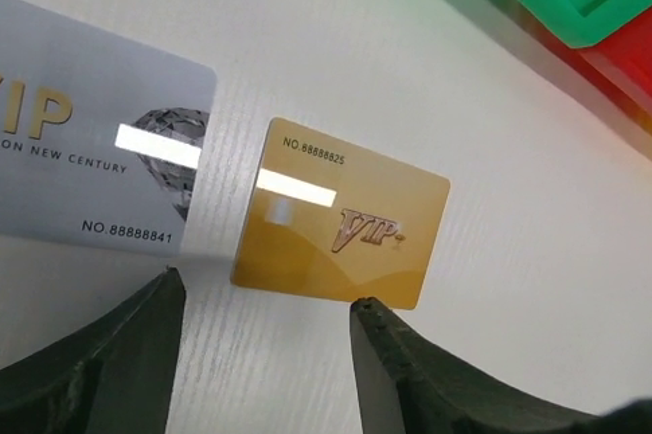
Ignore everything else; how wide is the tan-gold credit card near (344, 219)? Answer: 5 cm.
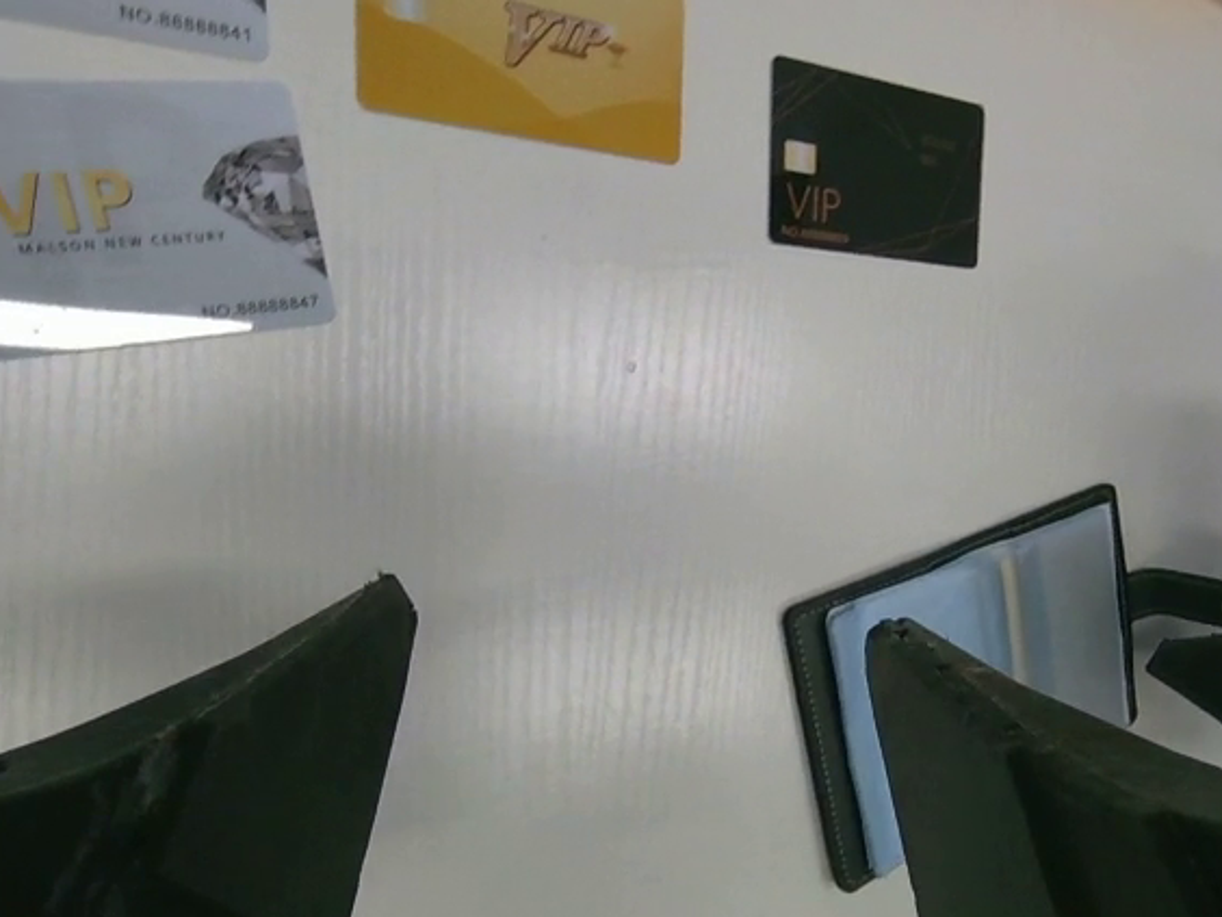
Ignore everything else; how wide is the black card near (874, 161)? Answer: 5 cm.
